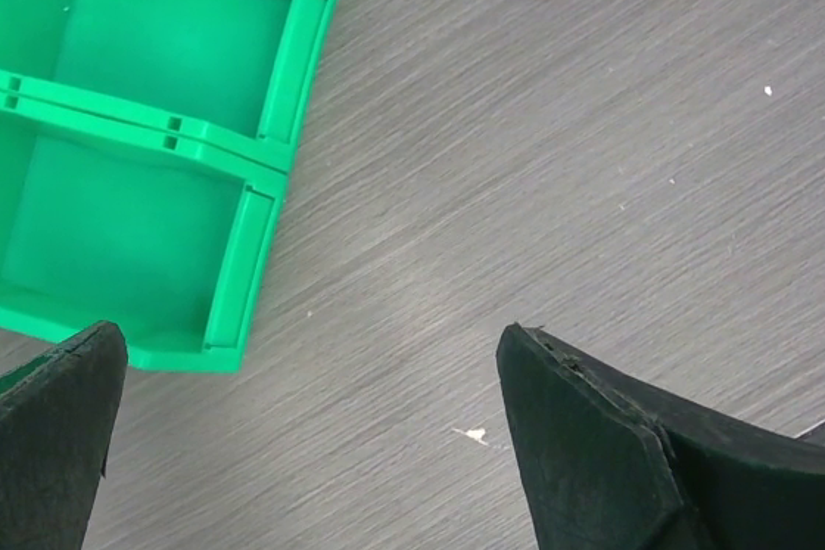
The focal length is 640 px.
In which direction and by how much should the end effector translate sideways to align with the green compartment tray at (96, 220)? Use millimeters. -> 148 millimeters to the left
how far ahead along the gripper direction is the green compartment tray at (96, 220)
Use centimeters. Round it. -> 20 centimeters
